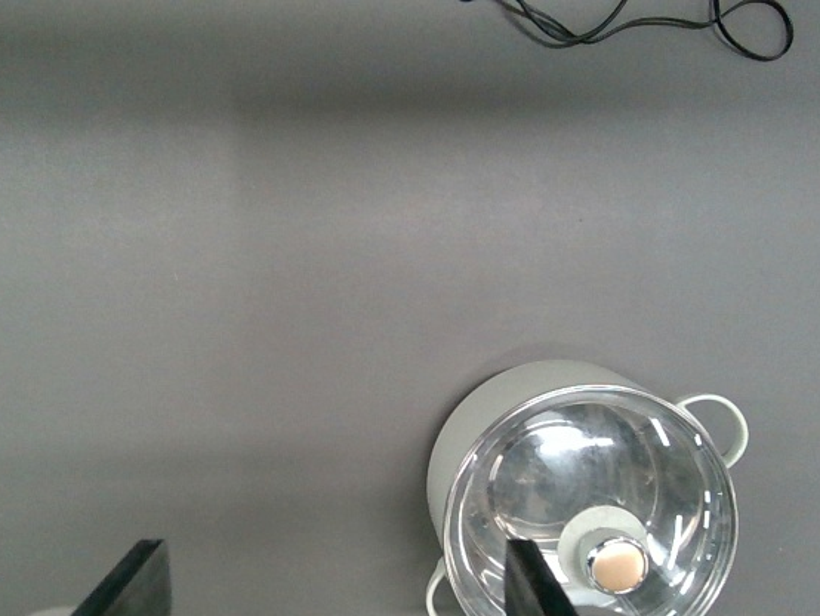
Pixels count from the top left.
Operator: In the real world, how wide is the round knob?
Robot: That'd be about 4.5 cm.
